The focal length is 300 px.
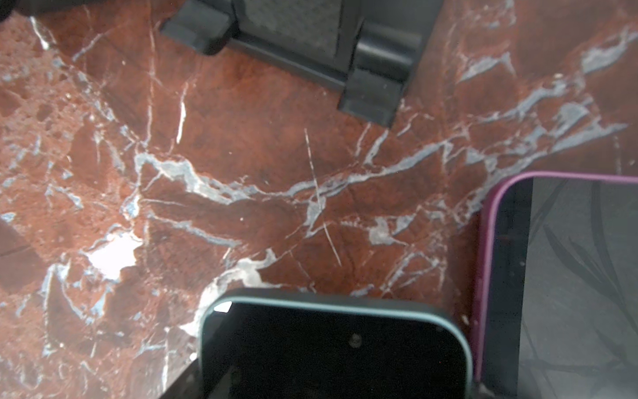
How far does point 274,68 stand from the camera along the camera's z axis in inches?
4.05

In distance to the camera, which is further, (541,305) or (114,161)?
(114,161)

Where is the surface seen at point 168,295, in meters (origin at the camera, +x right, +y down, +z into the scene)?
(-0.054, 0.032, 0.108)

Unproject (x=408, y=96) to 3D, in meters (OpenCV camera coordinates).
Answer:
(0.029, -0.032, 0.098)

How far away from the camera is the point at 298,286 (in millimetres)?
102

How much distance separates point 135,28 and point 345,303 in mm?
116

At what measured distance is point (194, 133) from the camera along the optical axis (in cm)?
10.6

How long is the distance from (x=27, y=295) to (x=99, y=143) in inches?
2.45

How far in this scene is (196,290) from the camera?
0.106 meters

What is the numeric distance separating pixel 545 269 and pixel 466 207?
2.7cm

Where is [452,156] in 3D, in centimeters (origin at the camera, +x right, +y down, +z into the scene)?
(4.3, -1.3, 9.6)

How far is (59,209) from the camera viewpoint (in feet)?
0.370

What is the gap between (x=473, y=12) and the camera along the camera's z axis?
9.5cm

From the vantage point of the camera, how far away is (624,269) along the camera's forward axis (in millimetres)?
84

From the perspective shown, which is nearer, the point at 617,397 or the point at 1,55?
the point at 617,397

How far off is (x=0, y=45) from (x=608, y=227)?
8.53 inches

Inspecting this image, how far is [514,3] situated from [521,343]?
9.8 cm

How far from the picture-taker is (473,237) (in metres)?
0.096

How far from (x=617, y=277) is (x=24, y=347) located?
0.669 feet

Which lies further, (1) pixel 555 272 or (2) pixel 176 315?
(2) pixel 176 315

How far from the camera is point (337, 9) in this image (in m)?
0.071
